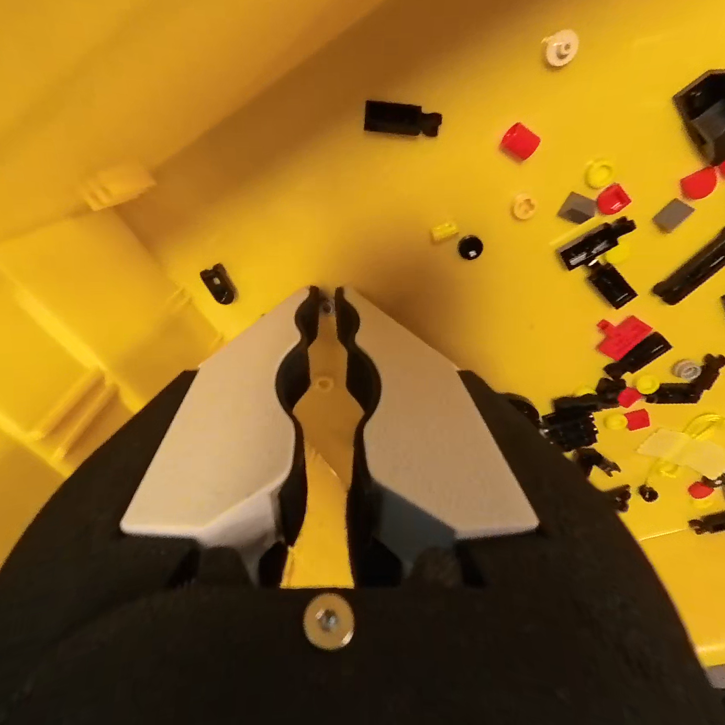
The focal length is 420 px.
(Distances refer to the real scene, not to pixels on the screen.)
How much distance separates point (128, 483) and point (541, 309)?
139 millimetres

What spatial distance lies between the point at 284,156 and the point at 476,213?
0.063 meters

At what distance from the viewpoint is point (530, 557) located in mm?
65

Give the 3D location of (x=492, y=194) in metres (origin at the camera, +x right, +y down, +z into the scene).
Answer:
(0.040, -0.053, 0.132)

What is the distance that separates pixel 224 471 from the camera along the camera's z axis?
0.073 m

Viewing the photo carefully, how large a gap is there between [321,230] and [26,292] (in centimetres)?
8.4

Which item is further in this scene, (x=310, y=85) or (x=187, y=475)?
(x=310, y=85)

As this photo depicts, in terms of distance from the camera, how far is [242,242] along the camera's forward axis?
0.456 feet

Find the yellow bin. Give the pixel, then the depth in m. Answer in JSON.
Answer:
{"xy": [59, 11], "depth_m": 0.046}

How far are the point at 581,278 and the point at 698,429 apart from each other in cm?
9.3

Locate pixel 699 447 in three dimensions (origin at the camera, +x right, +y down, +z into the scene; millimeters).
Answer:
(139, 34, 191)

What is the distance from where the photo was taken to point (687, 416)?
7.23 inches

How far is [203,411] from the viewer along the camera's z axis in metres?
0.084

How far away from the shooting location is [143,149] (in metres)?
0.104

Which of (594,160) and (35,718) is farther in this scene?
(594,160)

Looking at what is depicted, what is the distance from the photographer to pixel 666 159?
12.7 centimetres

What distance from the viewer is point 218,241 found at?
139 mm

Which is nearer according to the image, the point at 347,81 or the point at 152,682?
the point at 152,682
